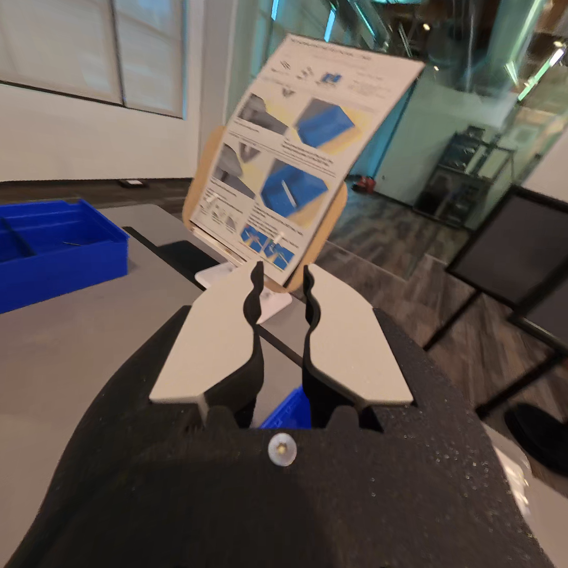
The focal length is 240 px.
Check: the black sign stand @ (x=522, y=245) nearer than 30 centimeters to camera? No
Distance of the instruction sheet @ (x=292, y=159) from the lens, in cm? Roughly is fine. 42
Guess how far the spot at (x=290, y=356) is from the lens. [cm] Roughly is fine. 50
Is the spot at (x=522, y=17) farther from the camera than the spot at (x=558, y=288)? Yes
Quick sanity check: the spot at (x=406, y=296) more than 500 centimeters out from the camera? No
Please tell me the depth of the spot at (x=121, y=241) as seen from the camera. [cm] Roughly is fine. 52
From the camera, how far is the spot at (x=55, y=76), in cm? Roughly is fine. 204
